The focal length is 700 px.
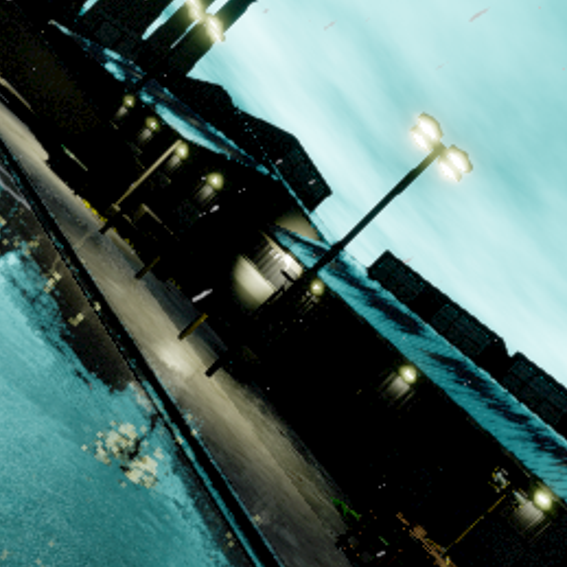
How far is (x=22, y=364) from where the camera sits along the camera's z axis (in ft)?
33.8

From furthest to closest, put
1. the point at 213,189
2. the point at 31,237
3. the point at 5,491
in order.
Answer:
the point at 213,189 → the point at 31,237 → the point at 5,491

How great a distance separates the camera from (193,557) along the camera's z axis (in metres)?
9.38

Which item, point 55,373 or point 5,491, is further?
point 55,373

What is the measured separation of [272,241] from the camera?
41.6m

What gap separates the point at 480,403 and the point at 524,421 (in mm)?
2674

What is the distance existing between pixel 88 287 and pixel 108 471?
9784mm

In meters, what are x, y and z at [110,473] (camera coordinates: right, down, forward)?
(-2.41, 2.67, 9.49)

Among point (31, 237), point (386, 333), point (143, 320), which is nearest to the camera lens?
point (31, 237)

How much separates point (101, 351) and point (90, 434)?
465 centimetres

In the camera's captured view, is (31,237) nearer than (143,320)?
Yes

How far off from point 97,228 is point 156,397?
15298 mm

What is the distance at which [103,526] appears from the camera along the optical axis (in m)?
7.99

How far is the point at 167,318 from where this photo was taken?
2439 centimetres

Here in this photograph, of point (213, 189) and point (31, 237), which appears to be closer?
point (31, 237)

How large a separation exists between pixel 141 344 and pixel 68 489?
903 centimetres

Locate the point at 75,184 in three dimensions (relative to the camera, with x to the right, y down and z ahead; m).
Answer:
(-9.29, -4.15, 32.59)

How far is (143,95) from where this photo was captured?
4236 cm

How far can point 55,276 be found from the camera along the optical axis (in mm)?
16856

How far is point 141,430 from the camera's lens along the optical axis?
1231cm

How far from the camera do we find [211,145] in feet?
125

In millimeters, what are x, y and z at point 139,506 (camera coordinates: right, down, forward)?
(-1995, 3095, 9321)

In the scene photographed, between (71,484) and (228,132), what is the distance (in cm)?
3895
